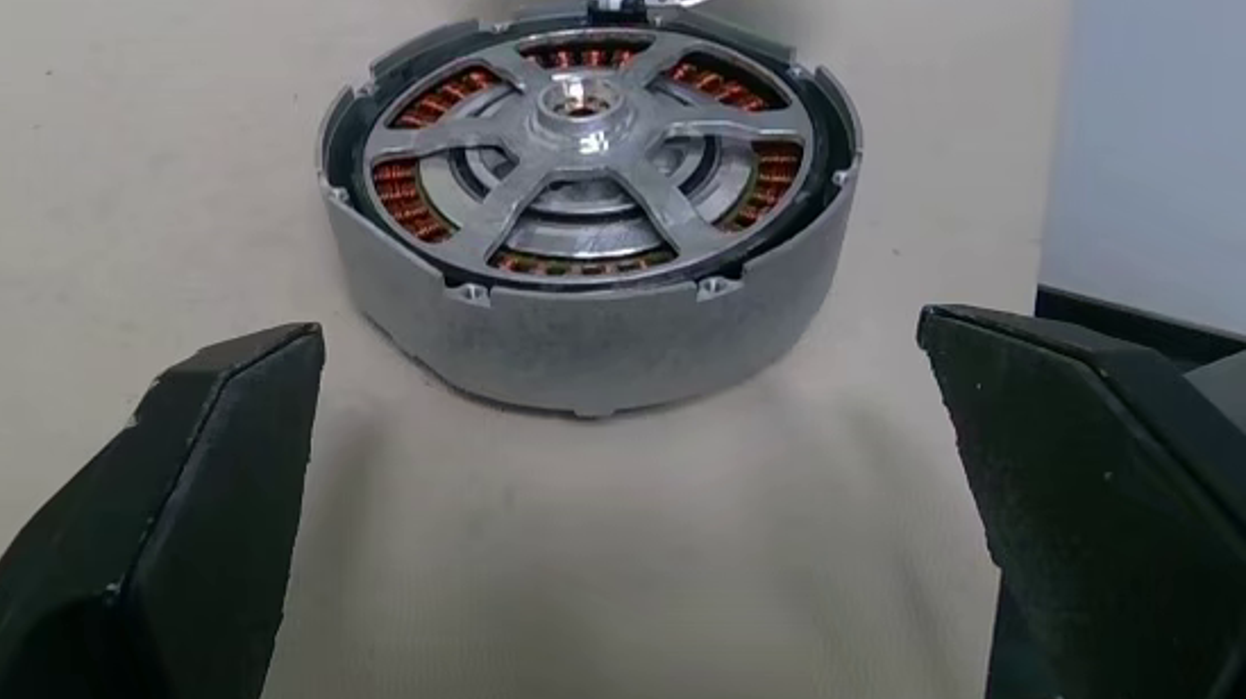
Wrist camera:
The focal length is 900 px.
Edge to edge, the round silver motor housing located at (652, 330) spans 8.1 centimetres.
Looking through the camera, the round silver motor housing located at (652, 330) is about 12.9 centimetres away.
